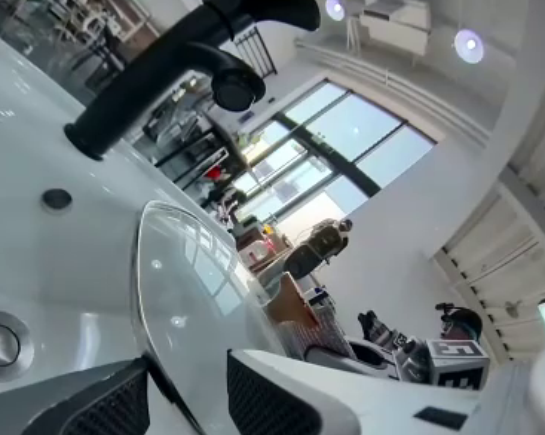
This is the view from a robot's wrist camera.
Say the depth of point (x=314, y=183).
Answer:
4.63 m
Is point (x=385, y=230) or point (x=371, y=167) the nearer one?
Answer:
point (x=385, y=230)
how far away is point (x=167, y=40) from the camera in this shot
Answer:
0.13 m
